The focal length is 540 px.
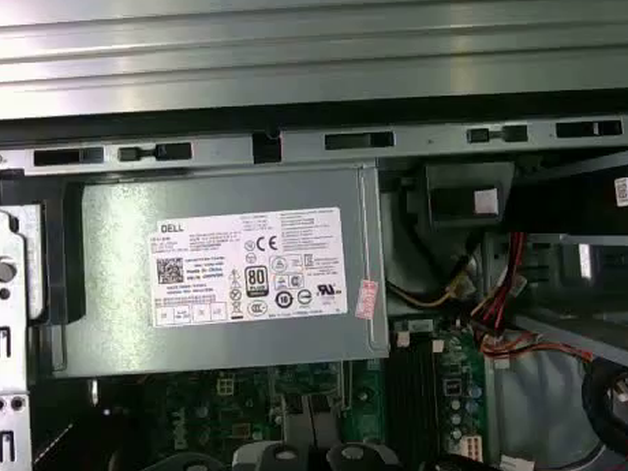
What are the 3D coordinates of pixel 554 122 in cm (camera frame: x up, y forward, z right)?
(4.5, 21.7, 9.5)

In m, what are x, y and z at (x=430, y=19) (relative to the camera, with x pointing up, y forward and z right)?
(0.155, 0.384, 0.083)

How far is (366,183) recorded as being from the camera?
0.219m

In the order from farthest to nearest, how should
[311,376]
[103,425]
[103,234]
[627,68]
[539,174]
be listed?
[627,68]
[311,376]
[539,174]
[103,425]
[103,234]

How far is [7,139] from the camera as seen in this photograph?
7.63 inches

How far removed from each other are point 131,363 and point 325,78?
24.5cm

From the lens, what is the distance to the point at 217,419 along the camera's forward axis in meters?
0.353

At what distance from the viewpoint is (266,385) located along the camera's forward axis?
0.356 m

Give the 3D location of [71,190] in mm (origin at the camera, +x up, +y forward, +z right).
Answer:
(18, 204, -95)

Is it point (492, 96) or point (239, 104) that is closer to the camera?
point (492, 96)

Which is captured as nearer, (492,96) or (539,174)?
(492,96)

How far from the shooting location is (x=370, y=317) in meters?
0.220

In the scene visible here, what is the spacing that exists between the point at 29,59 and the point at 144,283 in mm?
243

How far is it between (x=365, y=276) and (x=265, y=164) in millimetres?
60

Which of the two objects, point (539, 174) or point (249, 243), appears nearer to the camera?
point (249, 243)

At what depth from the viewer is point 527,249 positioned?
374 mm

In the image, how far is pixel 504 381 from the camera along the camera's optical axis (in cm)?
38.5

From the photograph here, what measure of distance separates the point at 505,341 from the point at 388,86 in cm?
19.0

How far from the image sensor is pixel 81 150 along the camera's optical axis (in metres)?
0.199

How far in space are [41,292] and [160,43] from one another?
23.2cm

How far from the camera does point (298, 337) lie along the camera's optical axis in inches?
8.56

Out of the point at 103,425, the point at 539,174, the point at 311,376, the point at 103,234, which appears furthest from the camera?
the point at 311,376

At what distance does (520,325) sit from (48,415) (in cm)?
26.1
